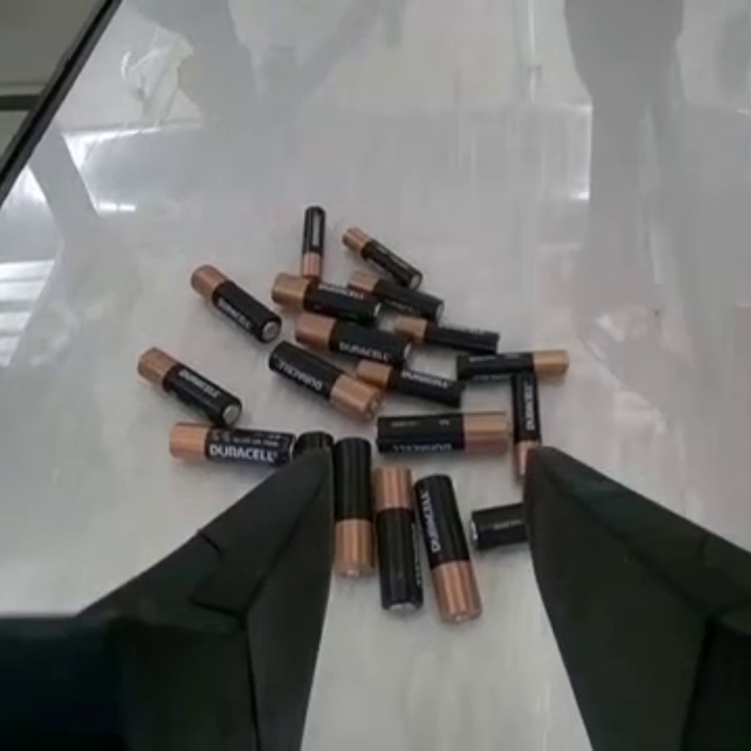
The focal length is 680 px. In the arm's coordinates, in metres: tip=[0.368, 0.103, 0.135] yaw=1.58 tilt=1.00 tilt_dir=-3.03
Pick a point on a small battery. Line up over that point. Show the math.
Small battery: pixel (497, 522)
Spot straight below the gripper: (460, 670)
Gap right in the picture: about 0.016 m
Gap up in the picture: about 0.044 m
Picture right, in the arm's axes = (cos(yaw), sin(yaw)) = (cos(1.58), sin(1.58)) = (-0.009, 1.000)
Picture up, in the arm's axes = (-sin(yaw), cos(yaw)) = (-1.000, -0.009)
Move = gap right * picture right + gap up * picture up = 0.016 * (-0.009, 1.000) + 0.044 * (-1.000, -0.009) = (-0.044, 0.016) m
New position = tip + move = (0.368, 0.103) + (-0.044, 0.016) = (0.324, 0.119) m
Distance to move = sqrt((-0.044)^2 + 0.016^2) = 0.047 m
Lined up to begin with (within 0.02 m)? 0.047 >= 0.02, so no
